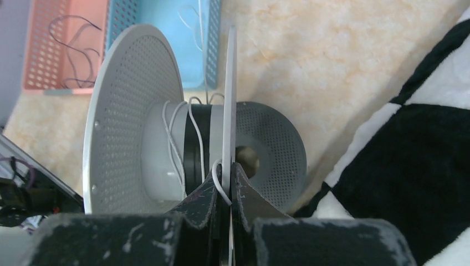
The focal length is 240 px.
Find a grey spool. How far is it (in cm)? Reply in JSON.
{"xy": [266, 132], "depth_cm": 37.8}
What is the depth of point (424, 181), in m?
0.225
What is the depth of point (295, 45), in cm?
44.4
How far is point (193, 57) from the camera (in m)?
0.496
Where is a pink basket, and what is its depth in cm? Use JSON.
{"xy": [51, 76], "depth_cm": 56.5}
